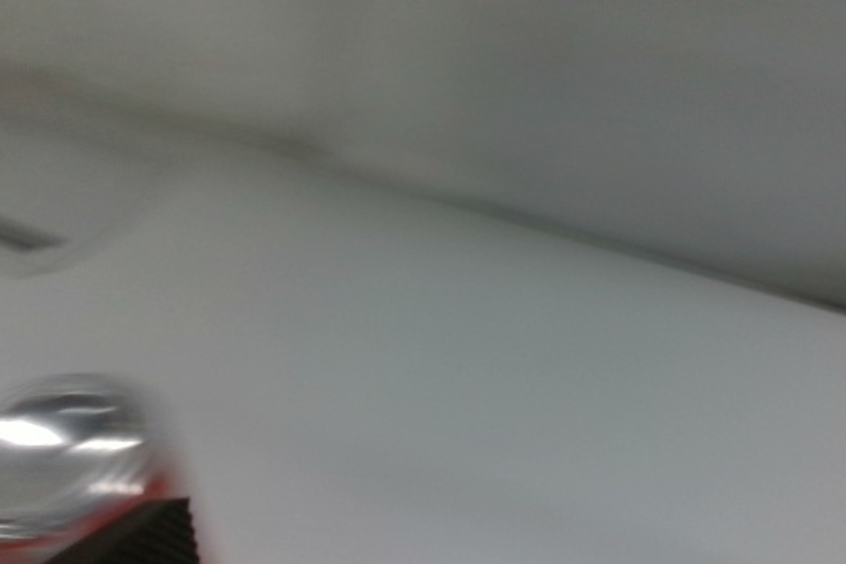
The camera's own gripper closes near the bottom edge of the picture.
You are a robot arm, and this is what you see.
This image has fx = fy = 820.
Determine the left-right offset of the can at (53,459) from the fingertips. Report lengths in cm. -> left by 13.5
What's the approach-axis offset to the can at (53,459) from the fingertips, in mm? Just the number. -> 101
